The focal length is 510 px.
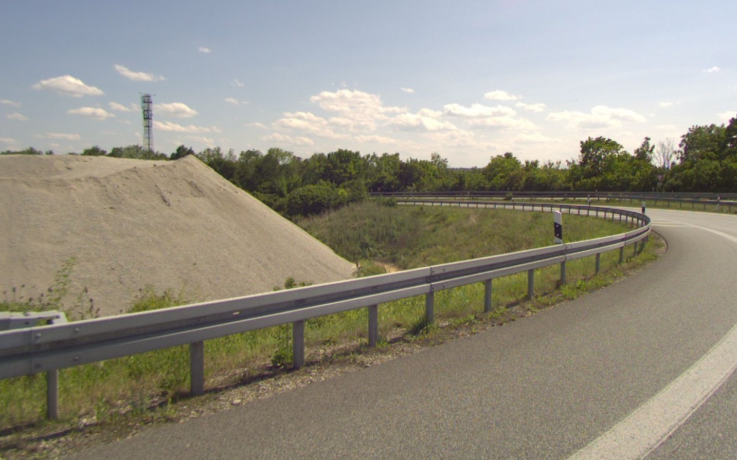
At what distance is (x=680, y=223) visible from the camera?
2656cm

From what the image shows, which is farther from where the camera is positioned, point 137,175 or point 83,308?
point 137,175

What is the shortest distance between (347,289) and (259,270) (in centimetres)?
654

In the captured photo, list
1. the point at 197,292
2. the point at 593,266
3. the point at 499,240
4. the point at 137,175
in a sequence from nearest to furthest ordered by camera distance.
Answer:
the point at 593,266, the point at 197,292, the point at 137,175, the point at 499,240

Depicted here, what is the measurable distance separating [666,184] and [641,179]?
3773 mm

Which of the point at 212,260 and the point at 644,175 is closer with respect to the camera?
the point at 212,260

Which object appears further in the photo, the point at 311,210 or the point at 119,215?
the point at 311,210

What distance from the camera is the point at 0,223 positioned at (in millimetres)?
26618

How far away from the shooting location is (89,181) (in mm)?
31179

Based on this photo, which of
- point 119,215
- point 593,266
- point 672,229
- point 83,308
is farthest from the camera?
point 119,215

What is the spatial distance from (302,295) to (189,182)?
11.9 m

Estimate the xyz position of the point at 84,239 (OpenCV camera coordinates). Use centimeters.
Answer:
(-1493, 45, 2754)

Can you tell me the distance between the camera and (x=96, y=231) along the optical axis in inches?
1113

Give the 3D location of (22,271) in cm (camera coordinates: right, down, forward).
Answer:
(-1627, 182, 2486)

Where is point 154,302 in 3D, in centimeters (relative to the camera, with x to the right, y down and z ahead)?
(-1065, 343, 2615)

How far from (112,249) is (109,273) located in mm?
1712

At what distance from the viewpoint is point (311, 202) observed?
73791 millimetres

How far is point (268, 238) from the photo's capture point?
117 feet

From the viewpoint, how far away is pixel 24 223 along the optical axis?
2698 cm

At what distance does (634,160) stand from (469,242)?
46604 mm

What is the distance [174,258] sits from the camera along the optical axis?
95.2ft

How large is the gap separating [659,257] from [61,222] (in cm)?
2812

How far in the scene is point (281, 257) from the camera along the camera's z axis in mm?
34509
